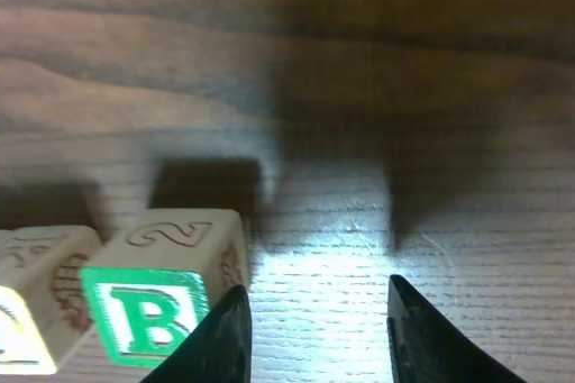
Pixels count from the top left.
From which side should air be blown at the pale yellow-faced cube at x=20, y=310 to move it toward the photo's middle, right or left?
left
Sorting detections by x descending, would the pale yellow-faced cube at x=20, y=310 come before or after an object sitting exactly at the image centre?
after
The green block at x=147, y=302 lands on which side, left or right, if the image is flipped side-to-side?
right
